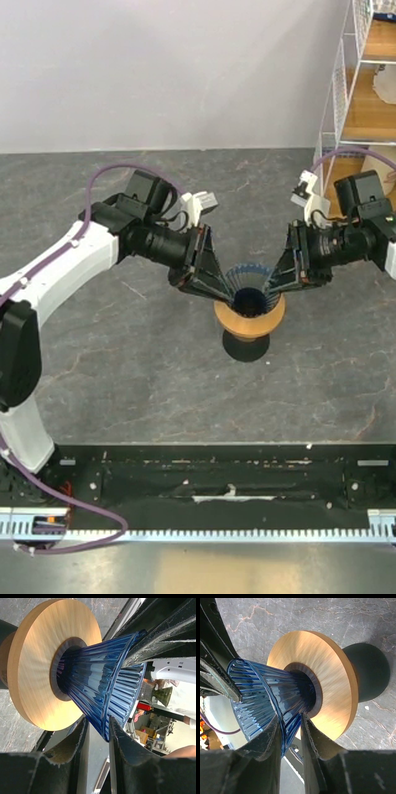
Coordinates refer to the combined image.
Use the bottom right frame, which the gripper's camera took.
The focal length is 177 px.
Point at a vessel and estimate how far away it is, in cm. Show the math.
Location: (370, 672)
Edges: (361, 642), (378, 696)
Size in pixels = √((378 - 361)² + (696 - 642)²) = 57 px
Physical size ≈ 8.4 cm
Depth = focal length × physical size / size in pixels = 177 × 8.4 / 57 = 26.1 cm
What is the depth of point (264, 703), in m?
0.202
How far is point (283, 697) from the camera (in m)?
0.144
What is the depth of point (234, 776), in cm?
3.4
